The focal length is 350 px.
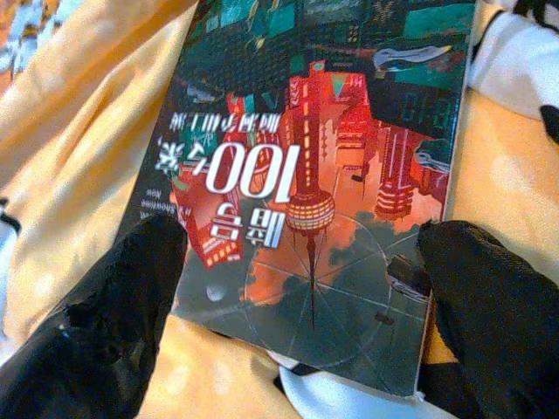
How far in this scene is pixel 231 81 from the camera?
164 millimetres

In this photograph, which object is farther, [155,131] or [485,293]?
[155,131]

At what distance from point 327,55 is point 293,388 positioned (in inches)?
4.99

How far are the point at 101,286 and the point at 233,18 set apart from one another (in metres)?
0.156

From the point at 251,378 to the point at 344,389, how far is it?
37 mm

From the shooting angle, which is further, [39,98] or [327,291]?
[39,98]

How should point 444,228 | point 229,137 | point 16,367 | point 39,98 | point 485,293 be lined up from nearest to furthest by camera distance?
point 16,367 < point 485,293 < point 444,228 < point 229,137 < point 39,98

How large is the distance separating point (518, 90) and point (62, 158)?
0.213 meters

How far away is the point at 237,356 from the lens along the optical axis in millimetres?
137

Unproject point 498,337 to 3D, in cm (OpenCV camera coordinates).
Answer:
(4.3, 2.5, 6.7)

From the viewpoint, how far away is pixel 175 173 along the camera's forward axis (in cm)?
16.3

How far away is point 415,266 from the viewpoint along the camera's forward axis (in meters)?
0.108

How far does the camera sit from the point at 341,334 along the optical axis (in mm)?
113

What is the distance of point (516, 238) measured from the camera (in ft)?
0.339

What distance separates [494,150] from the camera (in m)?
0.114

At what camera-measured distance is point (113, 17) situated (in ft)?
0.632

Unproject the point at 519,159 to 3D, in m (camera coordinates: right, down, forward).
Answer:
(0.076, -0.015, 0.109)

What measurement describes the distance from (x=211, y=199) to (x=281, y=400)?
8.2cm

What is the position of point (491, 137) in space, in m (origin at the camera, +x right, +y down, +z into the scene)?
(0.071, -0.023, 0.115)

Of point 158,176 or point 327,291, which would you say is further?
point 158,176

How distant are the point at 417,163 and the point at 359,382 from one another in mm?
72

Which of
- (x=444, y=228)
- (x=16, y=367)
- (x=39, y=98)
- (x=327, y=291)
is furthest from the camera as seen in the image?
(x=39, y=98)

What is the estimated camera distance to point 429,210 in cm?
11.0
